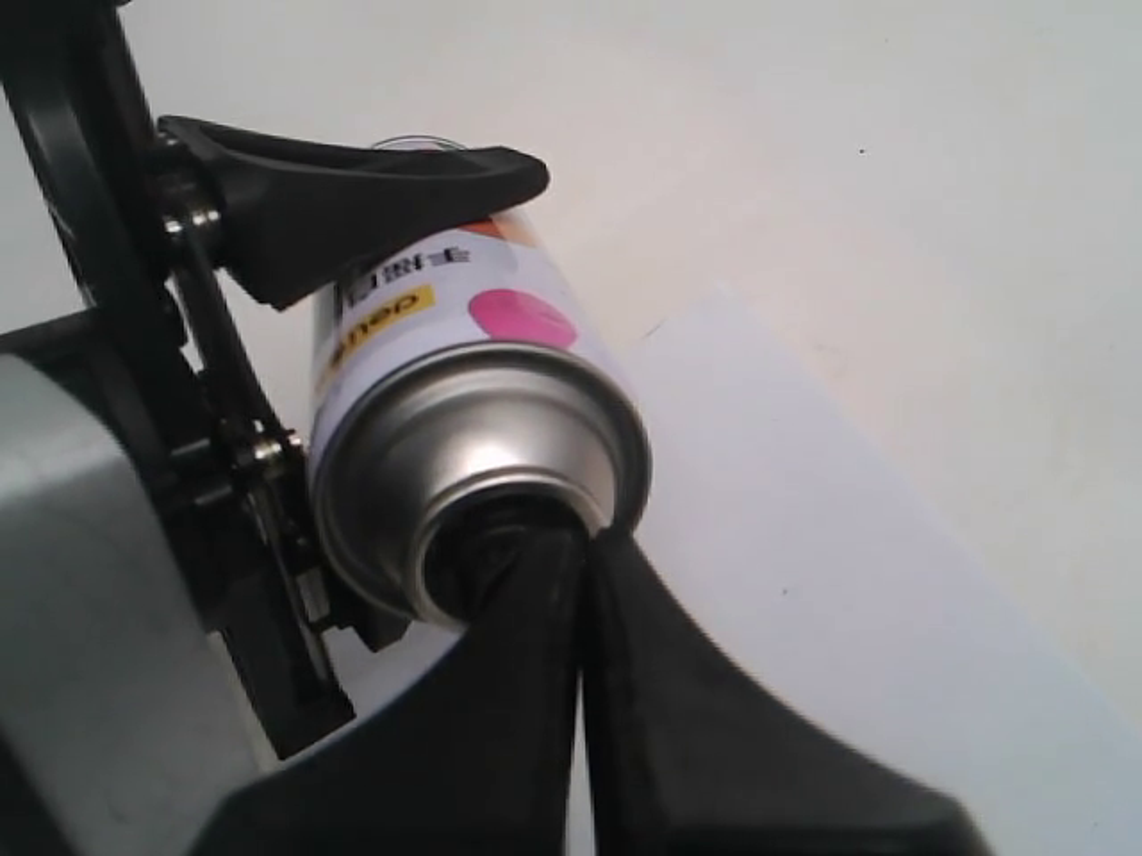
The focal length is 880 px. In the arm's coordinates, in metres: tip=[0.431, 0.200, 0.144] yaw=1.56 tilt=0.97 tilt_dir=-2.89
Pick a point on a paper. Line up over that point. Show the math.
Paper: pixel (803, 589)
Going straight down, the gripper lands at: (756, 799)
Gap right in the picture: about 0.020 m
Gap up in the picture: about 0.059 m
Picture right, in the arm's axes = (cos(yaw), sin(yaw)) = (cos(1.56), sin(1.56)) = (0.011, 1.000)
Picture up, in the arm's axes = (-sin(yaw), cos(yaw)) = (-1.000, 0.011)
Move = gap right * picture right + gap up * picture up = 0.020 * (0.011, 1.000) + 0.059 * (-1.000, 0.011) = (-0.059, 0.021) m
Target = tip + move = (0.431, 0.200) + (-0.059, 0.021) = (0.372, 0.221) m
Distance to move = sqrt((-0.059)^2 + 0.021^2) = 0.063 m
Lined up before the move (within 0.02 m)? 0.063 >= 0.02, so no
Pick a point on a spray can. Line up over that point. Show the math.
Spray can: pixel (473, 448)
Going straight down, the gripper lands at: (756, 799)
Gap right in the picture: about -0.015 m
Gap up in the picture: about 0.029 m
Picture right, in the arm's axes = (cos(yaw), sin(yaw)) = (cos(1.56), sin(1.56)) = (0.011, 1.000)
Picture up, in the arm's axes = (-sin(yaw), cos(yaw)) = (-1.000, 0.011)
Move = gap right * picture right + gap up * picture up = -0.015 * (0.011, 1.000) + 0.029 * (-1.000, 0.011) = (-0.029, -0.015) m
Target = tip + move = (0.431, 0.200) + (-0.029, -0.015) = (0.402, 0.185) m
Distance to move = sqrt((-0.029)^2 + (-0.015)^2) = 0.033 m
Lined up before the move (within 0.02 m)? 0.033 >= 0.02, so no
